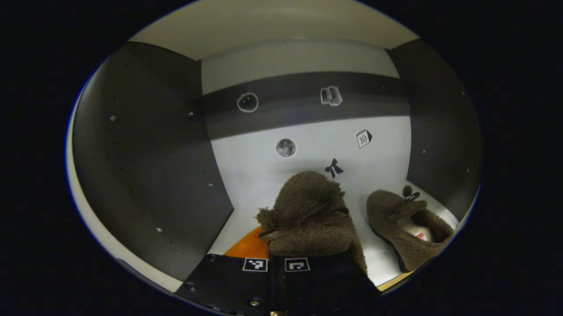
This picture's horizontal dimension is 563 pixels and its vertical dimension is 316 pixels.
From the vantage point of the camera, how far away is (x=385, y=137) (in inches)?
10.25

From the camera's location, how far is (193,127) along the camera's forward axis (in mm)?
216

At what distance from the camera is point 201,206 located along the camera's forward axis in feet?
0.675

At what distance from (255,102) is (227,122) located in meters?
0.071

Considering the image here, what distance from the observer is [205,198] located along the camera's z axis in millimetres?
224

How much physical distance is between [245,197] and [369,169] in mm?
302

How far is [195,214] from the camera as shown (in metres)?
0.186

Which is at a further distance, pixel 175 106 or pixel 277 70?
pixel 277 70

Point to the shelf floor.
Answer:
(378, 258)

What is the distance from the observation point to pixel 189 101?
197 mm

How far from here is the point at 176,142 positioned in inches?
6.66

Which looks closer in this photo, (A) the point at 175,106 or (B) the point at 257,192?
(A) the point at 175,106

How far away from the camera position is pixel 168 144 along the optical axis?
0.151 metres

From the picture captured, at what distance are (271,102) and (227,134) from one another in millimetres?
111

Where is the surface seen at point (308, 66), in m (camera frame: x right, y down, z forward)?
(0.058, -0.213, 0.218)

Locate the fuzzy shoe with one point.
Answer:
(312, 210)

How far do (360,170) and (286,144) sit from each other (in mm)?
181

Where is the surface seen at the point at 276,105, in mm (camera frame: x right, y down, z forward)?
(-6, -116, 246)
